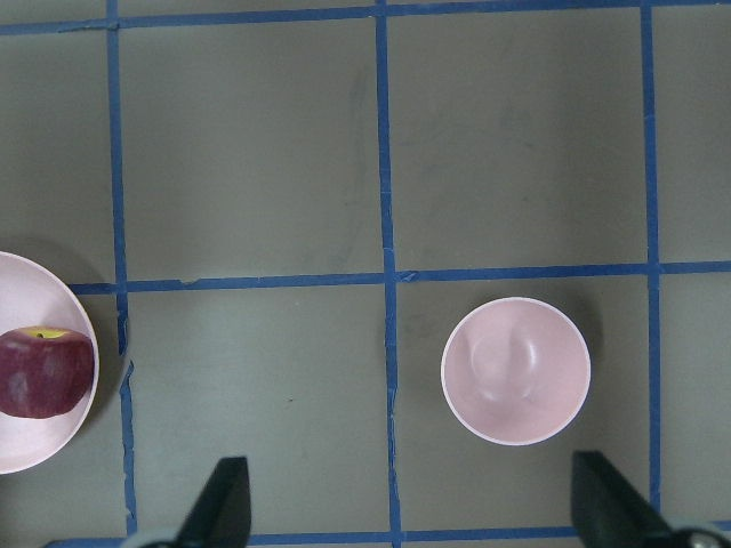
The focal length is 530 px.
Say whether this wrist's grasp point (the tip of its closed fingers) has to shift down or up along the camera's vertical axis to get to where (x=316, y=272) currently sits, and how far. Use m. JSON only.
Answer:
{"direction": "up", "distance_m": 0.061}

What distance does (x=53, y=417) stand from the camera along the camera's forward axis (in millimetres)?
473

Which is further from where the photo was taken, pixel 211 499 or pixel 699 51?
pixel 699 51

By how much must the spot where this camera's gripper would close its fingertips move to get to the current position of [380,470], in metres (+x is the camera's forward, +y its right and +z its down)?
(0.319, 0.000, 0.119)

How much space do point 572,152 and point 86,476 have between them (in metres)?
0.527

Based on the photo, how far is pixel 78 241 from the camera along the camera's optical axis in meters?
0.476

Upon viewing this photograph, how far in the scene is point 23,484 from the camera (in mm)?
485

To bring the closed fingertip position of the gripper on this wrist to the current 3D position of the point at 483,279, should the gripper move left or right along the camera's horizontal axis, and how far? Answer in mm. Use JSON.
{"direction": "right", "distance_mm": 92}

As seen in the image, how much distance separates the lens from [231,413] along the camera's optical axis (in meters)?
0.479

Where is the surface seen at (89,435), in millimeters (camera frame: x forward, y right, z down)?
(482, -253, 146)

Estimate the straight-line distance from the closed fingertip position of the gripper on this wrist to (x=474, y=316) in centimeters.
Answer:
30.8

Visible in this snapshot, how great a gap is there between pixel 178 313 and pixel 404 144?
252 mm

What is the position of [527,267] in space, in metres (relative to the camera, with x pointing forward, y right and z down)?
(0.472, 0.143, -0.007)

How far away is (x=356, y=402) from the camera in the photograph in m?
0.477

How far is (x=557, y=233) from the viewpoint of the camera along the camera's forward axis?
1.541ft

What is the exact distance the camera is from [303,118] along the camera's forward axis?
46.9cm

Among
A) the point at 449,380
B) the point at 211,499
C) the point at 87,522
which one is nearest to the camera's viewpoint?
the point at 211,499

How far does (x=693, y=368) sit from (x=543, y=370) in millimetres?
136

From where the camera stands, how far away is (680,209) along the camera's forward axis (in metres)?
0.466

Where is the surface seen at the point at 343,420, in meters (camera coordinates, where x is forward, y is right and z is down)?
(0.478, -0.021, 0.131)

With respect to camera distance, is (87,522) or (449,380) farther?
(87,522)

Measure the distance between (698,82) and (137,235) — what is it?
513mm

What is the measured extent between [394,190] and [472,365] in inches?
6.77

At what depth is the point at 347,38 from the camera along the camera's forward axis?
46.6 centimetres

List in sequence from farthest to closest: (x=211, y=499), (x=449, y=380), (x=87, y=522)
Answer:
(x=87, y=522), (x=449, y=380), (x=211, y=499)

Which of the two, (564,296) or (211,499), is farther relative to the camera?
(564,296)

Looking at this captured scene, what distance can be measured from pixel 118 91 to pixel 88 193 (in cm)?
9.4
